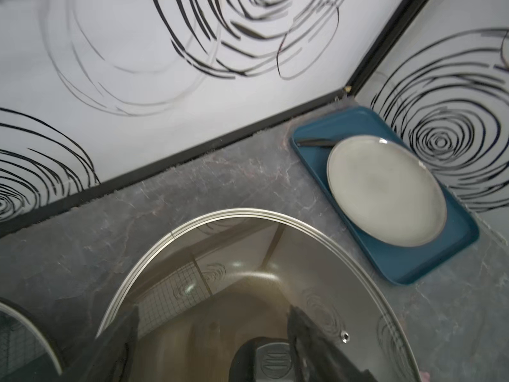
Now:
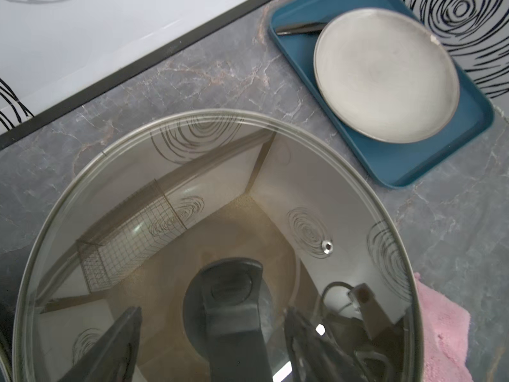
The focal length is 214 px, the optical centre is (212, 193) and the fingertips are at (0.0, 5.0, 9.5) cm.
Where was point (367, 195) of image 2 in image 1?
[372, 289]
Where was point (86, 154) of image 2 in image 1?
[139, 221]
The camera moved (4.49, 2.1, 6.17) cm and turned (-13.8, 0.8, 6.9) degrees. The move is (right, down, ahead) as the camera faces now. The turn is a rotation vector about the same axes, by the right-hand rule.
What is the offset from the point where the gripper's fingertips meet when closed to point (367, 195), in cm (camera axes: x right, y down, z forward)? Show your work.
Same point in image 1: (372, 289)
Lens distortion: small, but non-square pixels can throw off triangulation
Depth by eye ≈ 18.7 cm
Right of the camera = (x − centre x) × depth / focal length = (367 − 212) × 18.7 / 214 = 13.5 cm
Down from the camera = (y − centre y) × depth / focal length = (195 − 193) × 18.7 / 214 = 0.2 cm
From the fingertips = (right, down, depth) − fingertips = (13.5, 0.2, 18.7) − (0.0, 5.0, 9.5) = (13.5, -4.8, 9.2) cm
If I closed now, would that point be between the fingertips? no
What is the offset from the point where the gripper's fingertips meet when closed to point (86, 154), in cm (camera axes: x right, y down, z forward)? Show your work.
Same point in image 1: (139, 221)
Lens distortion: small
With the camera's turn undone = (139, 221) rotated by (13.8, -0.8, -6.9) degrees = (137, 178)
Disparity in x = 137 − 86 = 51 px
Pixels from centre = 137 − 212 = -75 px
Depth = (focal length × move right − pixels from centre × move ahead) / disparity = (214 × 4.49 − (-75) × 6.17) / 51 = (960.86 − (-462.75)) / 51 = 1423.61 / 51 = 27.9 cm
Right of the camera ≈ -16.6 cm
Down from the camera ≈ -4.8 cm
From the fingertips = (right, down, depth) − fingertips = (-16.6, -4.8, 27.9) − (0.0, 5.0, 9.5) = (-16.6, -9.8, 18.4) cm
If I closed now, would that point be between the fingertips? no
